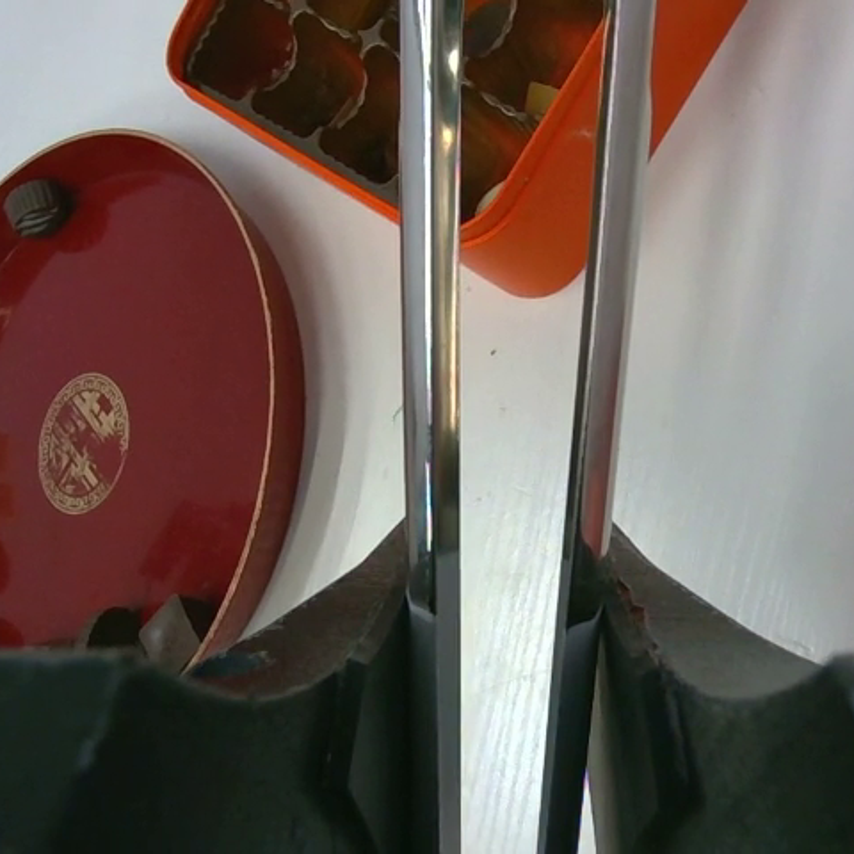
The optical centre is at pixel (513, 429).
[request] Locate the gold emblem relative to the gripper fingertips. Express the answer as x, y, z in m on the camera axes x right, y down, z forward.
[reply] (-0.210, -0.018, 0.229)
